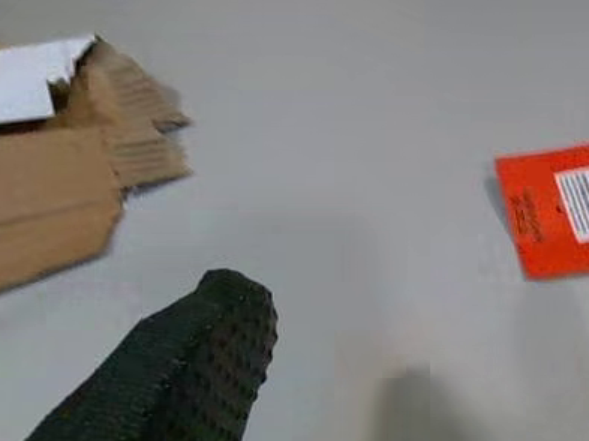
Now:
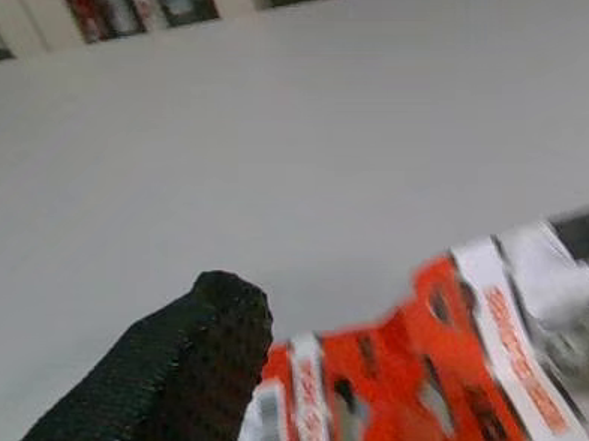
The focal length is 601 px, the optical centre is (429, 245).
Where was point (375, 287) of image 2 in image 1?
out of view
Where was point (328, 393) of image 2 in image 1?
out of view
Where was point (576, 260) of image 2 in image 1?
out of view
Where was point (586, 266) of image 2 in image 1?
out of view
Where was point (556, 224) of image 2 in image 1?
out of view
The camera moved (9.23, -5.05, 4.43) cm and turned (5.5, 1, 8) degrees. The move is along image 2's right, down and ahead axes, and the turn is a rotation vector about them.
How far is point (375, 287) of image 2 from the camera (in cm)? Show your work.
Same point in image 1: out of view, so can't triangulate
Depth by eye ≈ 18.2 cm
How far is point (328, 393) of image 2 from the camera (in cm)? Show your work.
Same point in image 1: out of view, so can't triangulate
Depth by eye ≈ 15.1 cm
